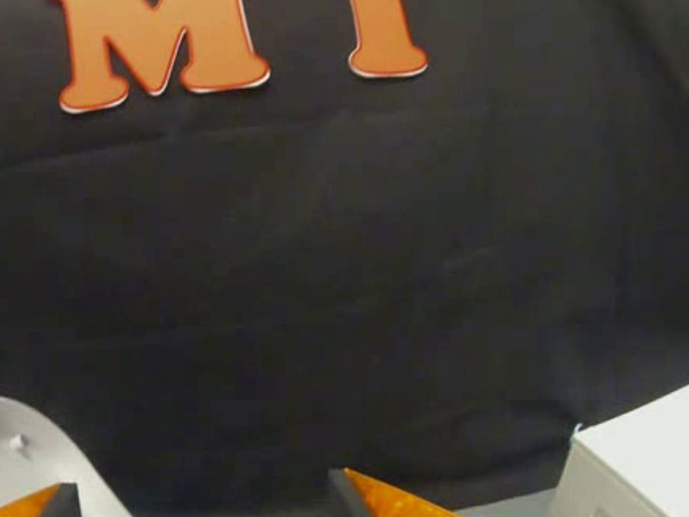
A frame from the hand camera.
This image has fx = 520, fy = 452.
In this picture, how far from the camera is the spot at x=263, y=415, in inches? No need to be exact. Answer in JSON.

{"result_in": 44}

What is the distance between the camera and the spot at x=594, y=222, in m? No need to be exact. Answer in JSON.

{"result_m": 1.24}

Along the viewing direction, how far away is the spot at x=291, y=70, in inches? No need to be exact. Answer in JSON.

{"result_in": 39}

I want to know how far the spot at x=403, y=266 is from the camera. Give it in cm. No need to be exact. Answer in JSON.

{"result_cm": 111}

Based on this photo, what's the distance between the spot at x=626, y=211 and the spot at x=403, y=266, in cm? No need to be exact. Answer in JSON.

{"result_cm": 70}

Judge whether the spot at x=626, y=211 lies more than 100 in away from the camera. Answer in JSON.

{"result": false}

